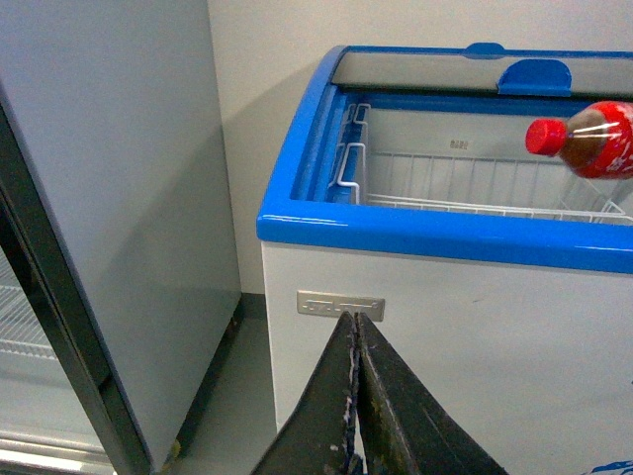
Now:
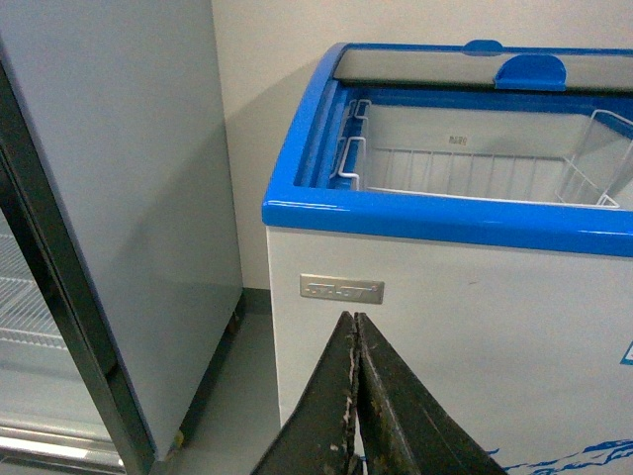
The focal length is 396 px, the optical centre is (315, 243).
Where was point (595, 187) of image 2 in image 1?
[600, 193]
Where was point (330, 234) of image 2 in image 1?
[328, 249]
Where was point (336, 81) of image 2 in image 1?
[335, 86]
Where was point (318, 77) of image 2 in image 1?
[317, 81]
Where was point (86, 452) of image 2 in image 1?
[81, 465]
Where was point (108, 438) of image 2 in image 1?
[102, 449]
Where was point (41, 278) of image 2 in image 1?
[31, 289]
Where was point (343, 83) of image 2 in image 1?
[342, 88]
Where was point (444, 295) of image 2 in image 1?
[446, 312]
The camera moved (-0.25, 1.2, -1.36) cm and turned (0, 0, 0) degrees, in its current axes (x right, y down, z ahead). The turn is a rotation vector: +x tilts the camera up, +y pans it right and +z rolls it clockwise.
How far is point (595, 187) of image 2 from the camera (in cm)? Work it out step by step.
In image 1: (600, 193)
Lens distortion: small
With the camera's turn undone = (600, 193) rotated by (0, 0, 0) degrees = (600, 193)
Parallax in y = 193 − 187 = 6 px, too small to triangulate
Depth ≈ 65.3 cm
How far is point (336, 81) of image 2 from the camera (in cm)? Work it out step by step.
In image 1: (335, 86)
Lens distortion: small
With the camera's turn undone = (335, 86) rotated by (0, 0, 0) degrees = (335, 86)
Parallax in y = 86 − 81 = 5 px, too small to triangulate
Depth ≈ 51.2 cm
